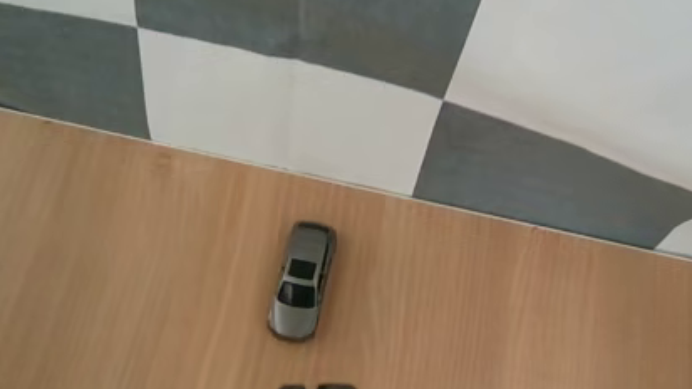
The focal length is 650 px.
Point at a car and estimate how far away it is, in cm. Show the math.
Pixel: (312, 242)
Edge pixels: (288, 339), (316, 224)
Size in pixels = √((316 - 288)² + (339 - 224)²) = 118 px
True size ≈ 6.4 cm
Distance from the camera = focal length · true size / size in pixels = 650 · 6.4 / 118 = 35.3 cm
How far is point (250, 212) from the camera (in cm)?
37.6
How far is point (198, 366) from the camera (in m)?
0.35
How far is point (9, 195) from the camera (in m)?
0.36
